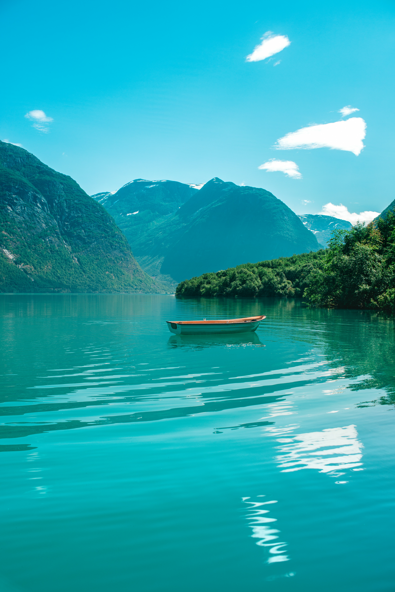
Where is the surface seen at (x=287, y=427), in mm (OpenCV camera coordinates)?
(2748, 4023, 11453)

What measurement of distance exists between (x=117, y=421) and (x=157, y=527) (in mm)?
5899

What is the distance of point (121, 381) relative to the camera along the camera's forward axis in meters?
17.9

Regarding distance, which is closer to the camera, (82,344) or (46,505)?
(46,505)

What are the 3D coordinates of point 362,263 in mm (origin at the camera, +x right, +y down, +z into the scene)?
(29767, -5858, 67438)

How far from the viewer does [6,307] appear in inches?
3142

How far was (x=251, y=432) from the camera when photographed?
11.0 meters

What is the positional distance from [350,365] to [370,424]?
10708 millimetres

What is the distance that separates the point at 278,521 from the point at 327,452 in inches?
140

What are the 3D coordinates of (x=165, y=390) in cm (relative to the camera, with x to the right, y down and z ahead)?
(-137, 408, 1611)

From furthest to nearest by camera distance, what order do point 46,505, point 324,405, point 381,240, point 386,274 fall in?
point 381,240, point 386,274, point 324,405, point 46,505

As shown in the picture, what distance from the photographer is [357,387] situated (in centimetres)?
1664

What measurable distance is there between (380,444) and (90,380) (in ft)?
41.7

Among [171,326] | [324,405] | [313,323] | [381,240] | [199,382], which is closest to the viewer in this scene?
[324,405]

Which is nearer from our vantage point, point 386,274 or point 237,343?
point 237,343

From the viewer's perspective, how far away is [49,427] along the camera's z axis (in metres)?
11.6

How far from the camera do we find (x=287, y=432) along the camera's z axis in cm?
1102

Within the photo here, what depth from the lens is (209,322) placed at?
114 ft

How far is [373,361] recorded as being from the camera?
22.8 meters

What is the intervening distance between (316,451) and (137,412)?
610cm

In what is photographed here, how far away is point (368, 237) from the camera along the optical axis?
79438mm

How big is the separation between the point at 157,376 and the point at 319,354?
1220 cm

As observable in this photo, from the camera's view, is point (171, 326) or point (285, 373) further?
point (171, 326)
